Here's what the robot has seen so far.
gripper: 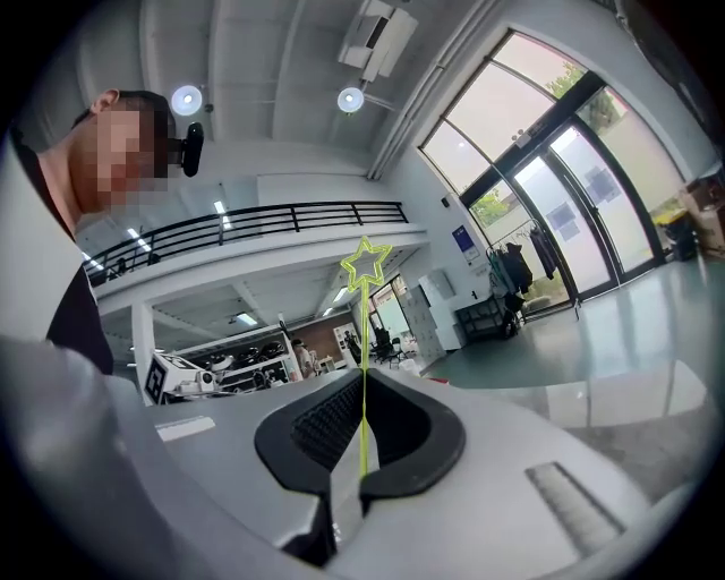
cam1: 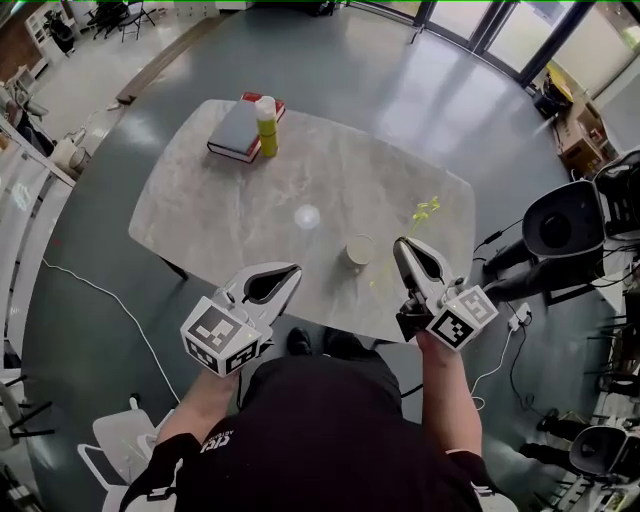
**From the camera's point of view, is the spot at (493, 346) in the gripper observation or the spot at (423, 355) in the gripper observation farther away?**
spot at (423, 355) in the gripper observation

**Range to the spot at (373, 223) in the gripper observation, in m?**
3.60

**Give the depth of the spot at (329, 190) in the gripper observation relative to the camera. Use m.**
3.58

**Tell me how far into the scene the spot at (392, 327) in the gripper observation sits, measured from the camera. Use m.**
5.42

